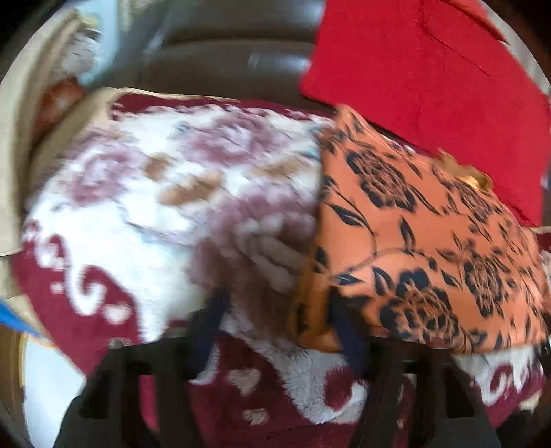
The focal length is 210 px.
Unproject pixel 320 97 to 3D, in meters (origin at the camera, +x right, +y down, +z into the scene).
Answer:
(0.086, -0.268, 0.339)

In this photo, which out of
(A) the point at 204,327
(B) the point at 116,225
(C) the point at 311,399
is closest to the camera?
(A) the point at 204,327

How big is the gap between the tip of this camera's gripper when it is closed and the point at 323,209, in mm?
62

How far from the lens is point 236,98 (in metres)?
0.371

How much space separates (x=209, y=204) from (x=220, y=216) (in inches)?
0.75

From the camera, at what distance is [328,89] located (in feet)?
1.077

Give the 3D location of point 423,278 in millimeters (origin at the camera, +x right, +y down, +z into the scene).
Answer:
(111, 31, 130)

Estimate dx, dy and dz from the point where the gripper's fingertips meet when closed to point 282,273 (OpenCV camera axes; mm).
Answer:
(6, -9, 18)

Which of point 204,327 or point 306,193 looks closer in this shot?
point 204,327

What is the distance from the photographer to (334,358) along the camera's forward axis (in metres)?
0.118

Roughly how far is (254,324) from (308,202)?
11.1 cm

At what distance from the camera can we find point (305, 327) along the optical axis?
0.107 m

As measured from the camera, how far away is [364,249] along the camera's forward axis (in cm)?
13.1

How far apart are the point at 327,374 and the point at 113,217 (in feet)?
0.767

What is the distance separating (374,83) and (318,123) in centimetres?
18.3

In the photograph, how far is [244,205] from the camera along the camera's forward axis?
7.33 inches

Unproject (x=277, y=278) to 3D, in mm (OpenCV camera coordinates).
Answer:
(2, 29, 146)

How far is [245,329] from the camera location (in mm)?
126

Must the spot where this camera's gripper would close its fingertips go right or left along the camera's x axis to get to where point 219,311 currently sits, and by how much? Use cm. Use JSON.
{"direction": "left", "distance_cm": 2.8}

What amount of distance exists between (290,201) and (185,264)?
10.3cm

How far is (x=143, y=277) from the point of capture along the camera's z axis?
0.141 m

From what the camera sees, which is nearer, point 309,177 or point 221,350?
point 221,350

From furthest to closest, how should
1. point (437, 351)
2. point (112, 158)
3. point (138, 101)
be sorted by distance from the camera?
1. point (138, 101)
2. point (112, 158)
3. point (437, 351)

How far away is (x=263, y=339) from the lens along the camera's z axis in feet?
0.401

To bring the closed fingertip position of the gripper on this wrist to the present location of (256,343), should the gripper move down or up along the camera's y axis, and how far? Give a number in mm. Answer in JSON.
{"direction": "down", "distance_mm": 31}

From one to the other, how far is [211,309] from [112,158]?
30.1cm

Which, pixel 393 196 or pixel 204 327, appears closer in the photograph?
pixel 204 327
